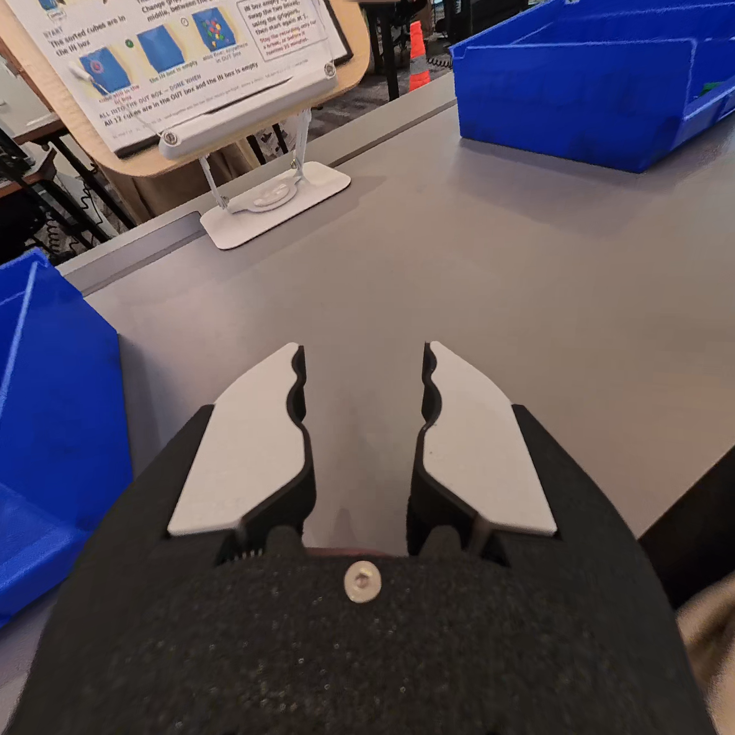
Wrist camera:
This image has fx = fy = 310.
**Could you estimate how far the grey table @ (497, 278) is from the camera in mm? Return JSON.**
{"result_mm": 277}

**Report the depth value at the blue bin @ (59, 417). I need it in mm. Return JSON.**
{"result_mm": 193}

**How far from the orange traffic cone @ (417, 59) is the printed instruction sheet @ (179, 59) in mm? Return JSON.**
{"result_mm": 1700}

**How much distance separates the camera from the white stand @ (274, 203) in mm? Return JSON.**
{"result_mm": 470}

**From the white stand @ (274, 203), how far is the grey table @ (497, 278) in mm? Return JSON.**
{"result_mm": 365}

